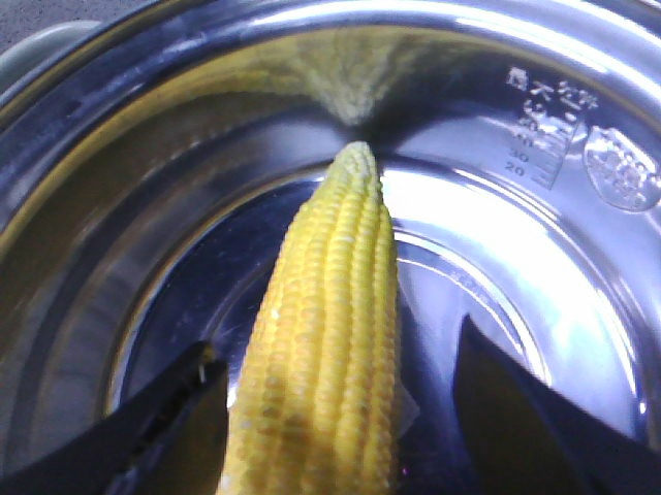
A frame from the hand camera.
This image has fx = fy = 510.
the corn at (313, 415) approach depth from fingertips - 0.011 metres
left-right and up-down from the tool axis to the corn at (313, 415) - 0.007 metres to the left, 0.020 metres down
